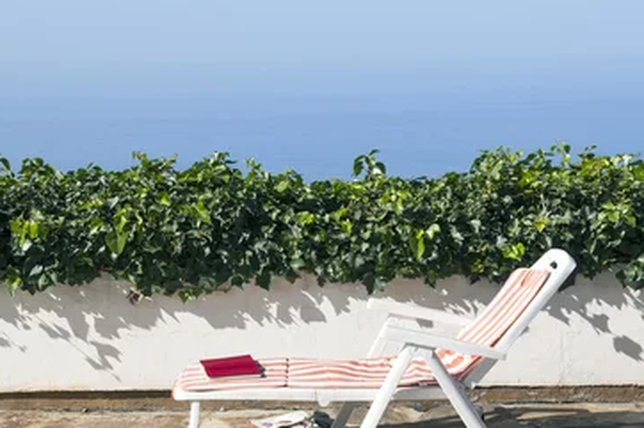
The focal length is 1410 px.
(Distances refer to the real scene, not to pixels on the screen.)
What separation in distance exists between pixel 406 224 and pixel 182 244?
1.18 meters

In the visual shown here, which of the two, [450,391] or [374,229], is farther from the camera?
[374,229]

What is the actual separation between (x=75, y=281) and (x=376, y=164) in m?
1.78

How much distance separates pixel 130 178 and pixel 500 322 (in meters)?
2.29

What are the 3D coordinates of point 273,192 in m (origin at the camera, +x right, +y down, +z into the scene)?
(-0.26, -0.11, 7.53)

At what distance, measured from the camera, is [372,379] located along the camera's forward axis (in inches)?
252

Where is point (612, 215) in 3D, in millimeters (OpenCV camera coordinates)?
(1542, 9, 7537)

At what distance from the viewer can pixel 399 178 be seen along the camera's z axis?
779 cm

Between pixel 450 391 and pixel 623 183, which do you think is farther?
pixel 623 183

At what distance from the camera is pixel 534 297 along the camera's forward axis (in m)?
6.48

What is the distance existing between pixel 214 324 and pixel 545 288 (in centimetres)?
199

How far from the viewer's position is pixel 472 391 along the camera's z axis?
7.78 metres

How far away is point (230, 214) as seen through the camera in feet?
24.3

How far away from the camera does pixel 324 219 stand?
7505 millimetres

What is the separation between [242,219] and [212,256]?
25 centimetres

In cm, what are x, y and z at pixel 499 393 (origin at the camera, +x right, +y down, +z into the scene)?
(96, 98, 775)

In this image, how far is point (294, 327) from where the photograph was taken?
757cm

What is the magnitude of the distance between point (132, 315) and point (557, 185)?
94.2 inches

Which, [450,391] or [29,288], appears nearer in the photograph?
[450,391]

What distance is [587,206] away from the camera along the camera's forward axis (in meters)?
7.65

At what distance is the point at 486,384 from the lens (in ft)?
25.5
